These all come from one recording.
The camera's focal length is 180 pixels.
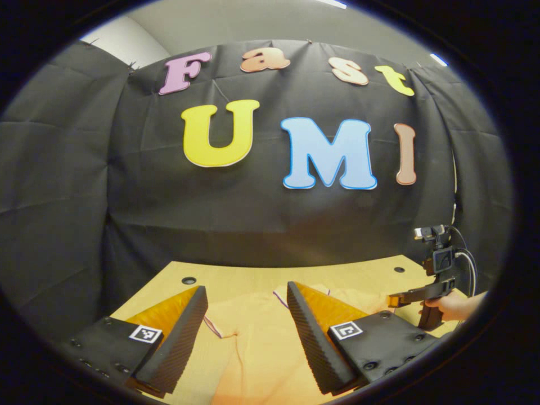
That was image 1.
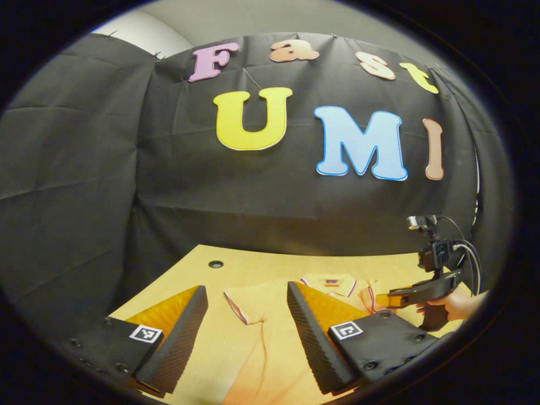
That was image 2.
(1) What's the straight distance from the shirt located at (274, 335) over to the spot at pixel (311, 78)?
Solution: 109.7 cm
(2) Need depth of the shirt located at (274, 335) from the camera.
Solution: 30.5 cm
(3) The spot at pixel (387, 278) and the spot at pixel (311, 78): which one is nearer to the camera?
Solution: the spot at pixel (387, 278)
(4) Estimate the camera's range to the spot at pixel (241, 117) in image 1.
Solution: 72.6 cm
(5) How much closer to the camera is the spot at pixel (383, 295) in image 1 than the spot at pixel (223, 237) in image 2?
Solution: 33.4 cm
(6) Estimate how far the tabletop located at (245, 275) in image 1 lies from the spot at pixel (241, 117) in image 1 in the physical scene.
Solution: 78.4 cm
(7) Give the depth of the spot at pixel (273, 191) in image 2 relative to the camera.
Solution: 75.0 cm
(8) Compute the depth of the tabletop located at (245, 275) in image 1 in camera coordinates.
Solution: 67.2 cm
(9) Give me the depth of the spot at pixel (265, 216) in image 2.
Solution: 75.9 cm
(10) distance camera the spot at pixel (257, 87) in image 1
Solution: 71.9 cm
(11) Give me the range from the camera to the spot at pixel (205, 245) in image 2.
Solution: 80.7 cm
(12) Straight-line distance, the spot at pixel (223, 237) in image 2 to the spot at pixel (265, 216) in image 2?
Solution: 23.5 cm
